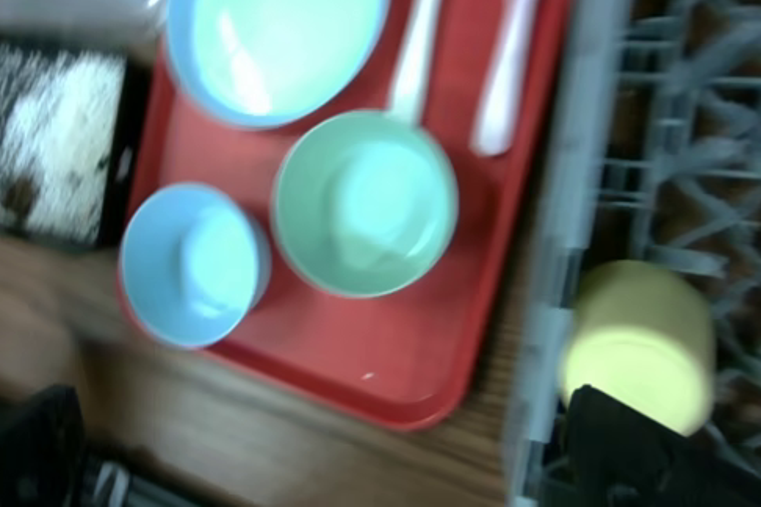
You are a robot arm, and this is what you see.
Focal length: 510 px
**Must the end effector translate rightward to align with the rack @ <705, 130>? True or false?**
true

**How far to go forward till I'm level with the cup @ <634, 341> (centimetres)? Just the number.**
10.5

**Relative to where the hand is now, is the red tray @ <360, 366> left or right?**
right

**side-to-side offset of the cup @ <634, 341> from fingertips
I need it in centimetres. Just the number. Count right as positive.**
13.3

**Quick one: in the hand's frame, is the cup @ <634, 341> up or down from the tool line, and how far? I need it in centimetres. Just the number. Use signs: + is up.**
-6.5

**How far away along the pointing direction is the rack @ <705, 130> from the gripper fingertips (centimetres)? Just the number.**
21.4

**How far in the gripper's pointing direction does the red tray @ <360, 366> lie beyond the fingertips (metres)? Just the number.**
0.222

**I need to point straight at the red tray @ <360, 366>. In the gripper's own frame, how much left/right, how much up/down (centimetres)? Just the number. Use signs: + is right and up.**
[2.6, -17.8]

